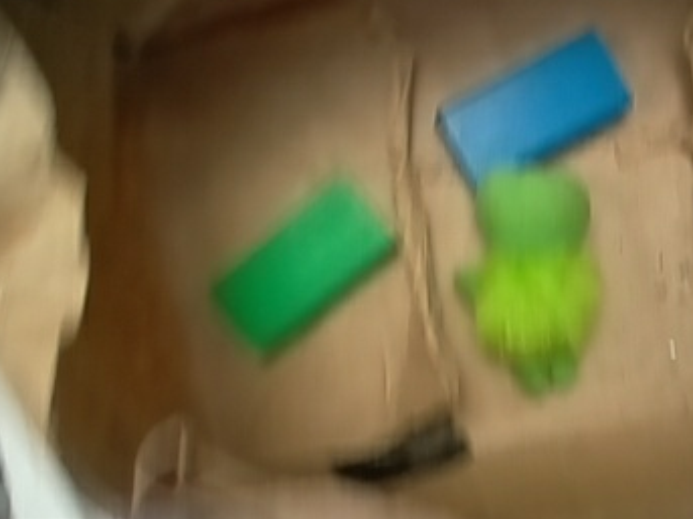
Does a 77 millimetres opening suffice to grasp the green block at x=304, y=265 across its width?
Yes.

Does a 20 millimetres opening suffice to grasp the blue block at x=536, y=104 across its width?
No.

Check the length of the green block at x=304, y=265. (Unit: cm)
The actual length of the green block at x=304, y=265 is close to 6.5 centimetres.

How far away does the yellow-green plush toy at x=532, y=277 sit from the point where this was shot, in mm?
The camera is separated from the yellow-green plush toy at x=532, y=277 by 222 millimetres.

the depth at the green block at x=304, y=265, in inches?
The depth of the green block at x=304, y=265 is 9.3 inches.

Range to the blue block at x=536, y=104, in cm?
From the viewpoint of this photo, the blue block at x=536, y=104 is 23.4 centimetres away.

